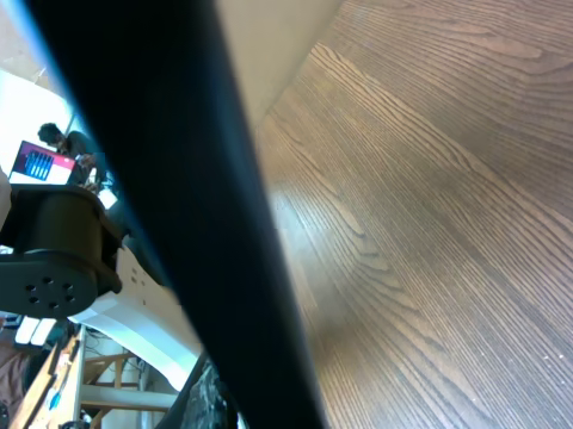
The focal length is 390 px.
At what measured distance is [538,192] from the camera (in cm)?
38.7

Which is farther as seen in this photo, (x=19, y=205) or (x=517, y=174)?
(x=517, y=174)

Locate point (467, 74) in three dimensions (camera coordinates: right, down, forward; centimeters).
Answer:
(22.4, -17.5, 49.8)

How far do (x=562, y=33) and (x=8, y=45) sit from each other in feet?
2.741

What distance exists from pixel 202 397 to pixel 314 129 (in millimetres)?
679

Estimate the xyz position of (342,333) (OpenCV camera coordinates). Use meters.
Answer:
(0.070, 0.153, 0.507)

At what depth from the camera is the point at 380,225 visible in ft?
1.709

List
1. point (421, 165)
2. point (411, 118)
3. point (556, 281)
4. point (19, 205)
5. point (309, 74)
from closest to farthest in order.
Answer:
point (19, 205) < point (556, 281) < point (421, 165) < point (411, 118) < point (309, 74)

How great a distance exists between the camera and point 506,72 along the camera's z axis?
458 mm

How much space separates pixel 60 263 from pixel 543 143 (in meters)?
0.443

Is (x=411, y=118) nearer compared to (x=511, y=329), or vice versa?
(x=511, y=329)

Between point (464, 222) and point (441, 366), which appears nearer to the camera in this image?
point (441, 366)

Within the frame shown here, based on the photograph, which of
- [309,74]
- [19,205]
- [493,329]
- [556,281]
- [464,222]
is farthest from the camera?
[309,74]

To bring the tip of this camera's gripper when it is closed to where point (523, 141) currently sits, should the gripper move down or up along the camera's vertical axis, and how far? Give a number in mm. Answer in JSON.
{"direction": "up", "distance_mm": 110}

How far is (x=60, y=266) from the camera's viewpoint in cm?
24.4

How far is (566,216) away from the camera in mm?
364

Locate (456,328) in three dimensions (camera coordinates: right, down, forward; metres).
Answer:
(0.169, 0.114, 0.402)

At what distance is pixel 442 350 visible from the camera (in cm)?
40.4

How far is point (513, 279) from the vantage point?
378 mm

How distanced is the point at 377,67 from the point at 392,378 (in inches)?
18.27

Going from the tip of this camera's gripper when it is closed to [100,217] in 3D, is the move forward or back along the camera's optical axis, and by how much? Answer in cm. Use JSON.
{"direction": "forward", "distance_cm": 21.0}

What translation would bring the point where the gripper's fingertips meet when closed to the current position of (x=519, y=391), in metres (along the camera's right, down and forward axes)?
(0.205, 0.116, 0.249)

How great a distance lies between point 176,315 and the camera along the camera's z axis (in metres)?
0.360

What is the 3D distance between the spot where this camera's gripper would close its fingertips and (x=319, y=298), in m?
0.476

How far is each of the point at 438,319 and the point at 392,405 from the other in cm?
10.5

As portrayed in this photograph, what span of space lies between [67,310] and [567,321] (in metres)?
0.396

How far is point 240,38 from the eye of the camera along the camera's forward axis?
771 mm
